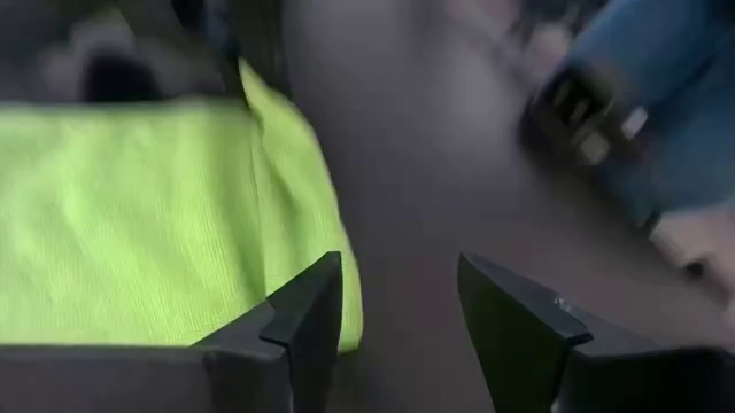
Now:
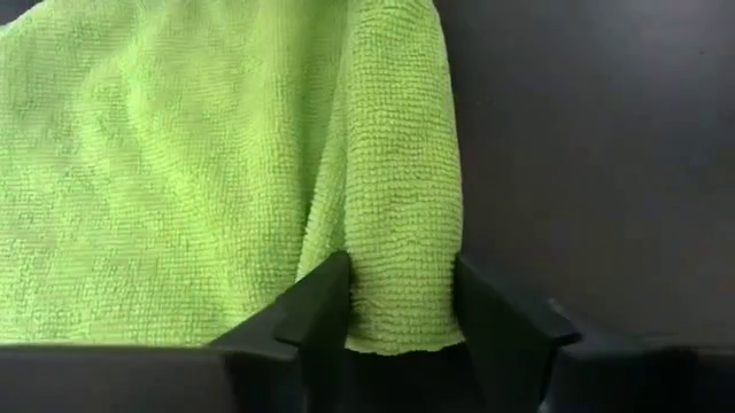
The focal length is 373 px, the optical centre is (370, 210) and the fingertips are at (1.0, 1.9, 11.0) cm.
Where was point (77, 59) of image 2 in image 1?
[6, 171]
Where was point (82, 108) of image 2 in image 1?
[15, 208]
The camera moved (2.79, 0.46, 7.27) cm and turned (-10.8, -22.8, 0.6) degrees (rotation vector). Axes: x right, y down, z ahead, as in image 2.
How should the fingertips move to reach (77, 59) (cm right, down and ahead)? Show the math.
Same point in image 1: (6, 171)
Lens distortion: small
With the camera's turn undone = (6, 171) rotated by (10.8, 22.8, -0.6) degrees = (216, 117)
Shift in x = 216 - 77 = 139 px
Pixels from centre = 216 - 370 = -154 px
Depth = (focal length * move right - pixels from centre * move ahead) / shift = (373 * 2.79 - (-154) * 7.27) / 139 = (1040.67 - (-1119.58)) / 139 = 2160.25 / 139 = 15.5 cm
Right of the camera ≈ -12.4 cm
Down from the camera ≈ -6.4 cm
From the fingertips = (right, down, depth) - fingertips = (-12.4, -6.4, 15.5) - (1.0, 1.9, 11.0) = (-13.4, -8.3, 4.5) cm
Is that point where the fingertips would close? no
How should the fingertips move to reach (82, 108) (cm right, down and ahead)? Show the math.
Same point in image 1: (15, 208)
Lens distortion: small
With the camera's turn undone = (15, 208) rotated by (10.8, 22.8, -0.6) degrees = (225, 147)
Shift in x = 225 - 82 = 143 px
Pixels from centre = 225 - 370 = -145 px
Depth = (focal length * move right - pixels from centre * move ahead) / shift = (373 * 2.79 - (-145) * 7.27) / 143 = (1040.67 - (-1054.15)) / 143 = 2094.82 / 143 = 14.6 cm
Right of the camera ≈ -11.5 cm
Down from the camera ≈ -4.0 cm
From the fingertips = (right, down, depth) - fingertips = (-11.5, -4.0, 14.6) - (1.0, 1.9, 11.0) = (-12.5, -5.9, 3.6) cm
Is that point where the fingertips would close? no
